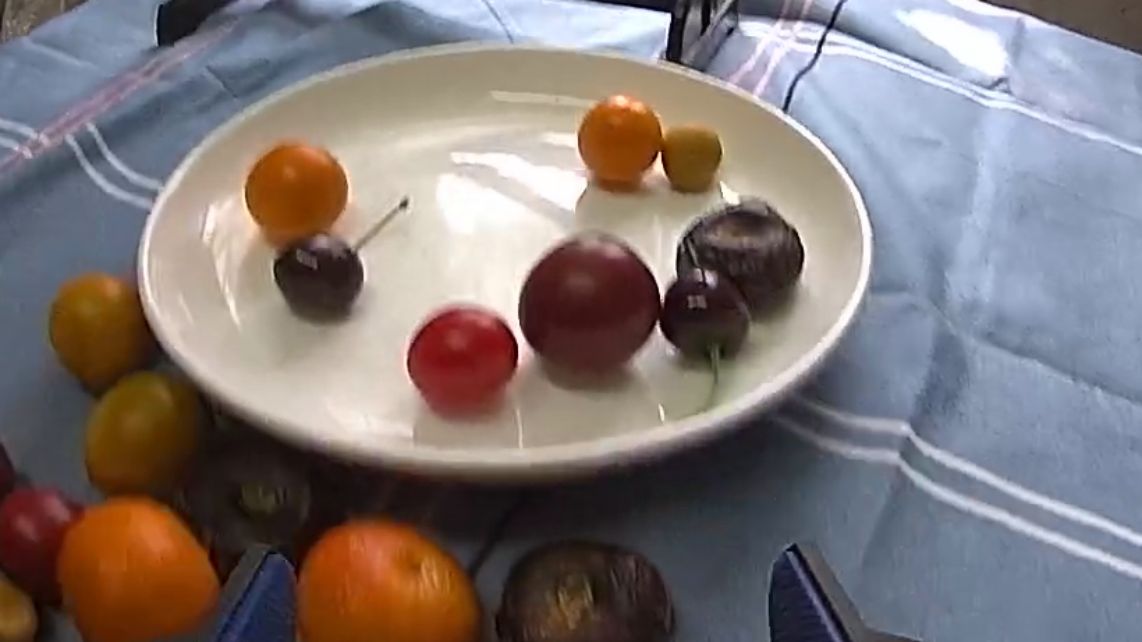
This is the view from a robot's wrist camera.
Where in the image do you see a little yellow fruit, and how far from the camera (in inches)?
691,158, 13.2 inches

At which pixel can you see a red tomato, and how far away, in inches?
461,357, 9.3 inches

